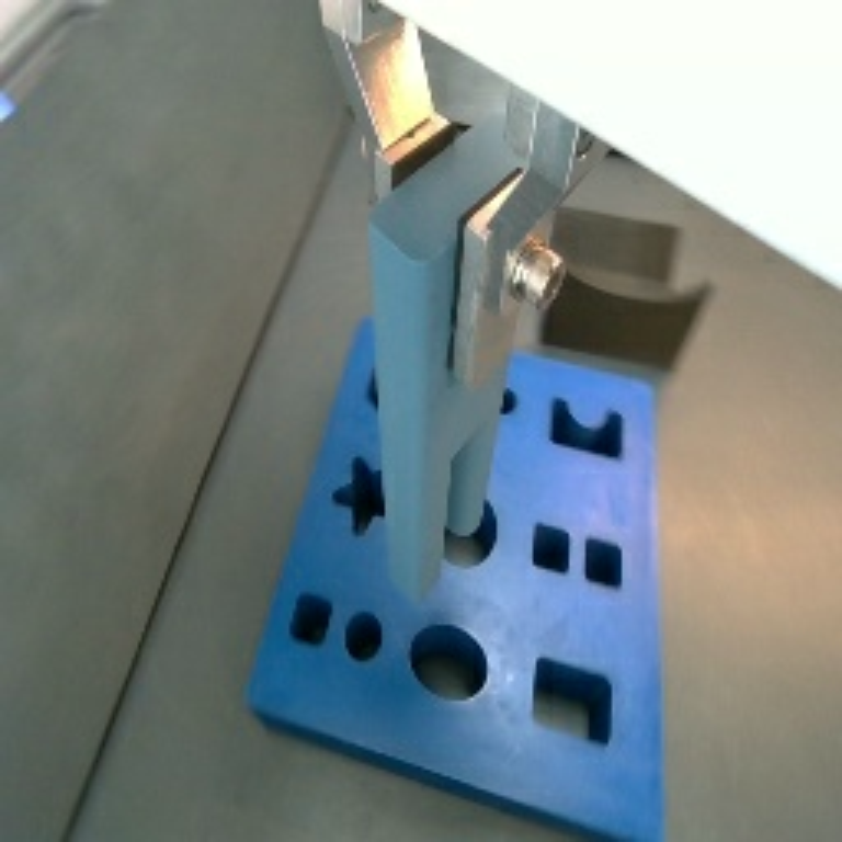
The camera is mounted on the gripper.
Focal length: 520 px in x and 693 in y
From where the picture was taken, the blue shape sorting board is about 0.294 metres away.
